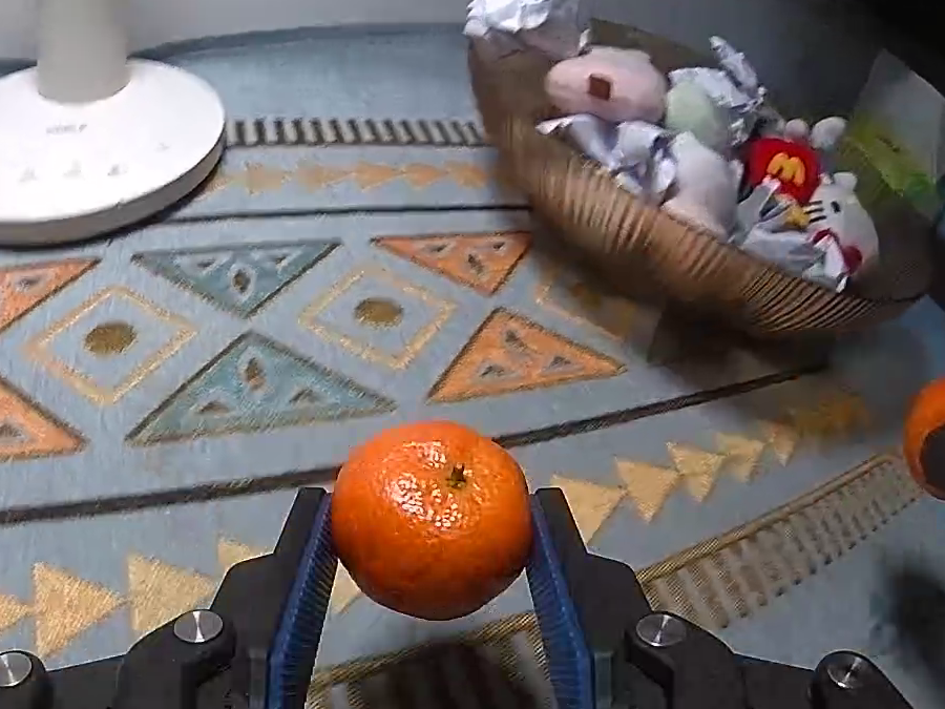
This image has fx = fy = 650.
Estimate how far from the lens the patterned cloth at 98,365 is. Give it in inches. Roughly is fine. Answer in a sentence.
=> The camera is separated from the patterned cloth at 98,365 by 8 in.
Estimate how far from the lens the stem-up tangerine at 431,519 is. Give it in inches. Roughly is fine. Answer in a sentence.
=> The camera is separated from the stem-up tangerine at 431,519 by 4 in.
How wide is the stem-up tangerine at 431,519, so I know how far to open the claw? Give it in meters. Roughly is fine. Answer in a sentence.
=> Side to side, the width of the stem-up tangerine at 431,519 is about 0.03 m.
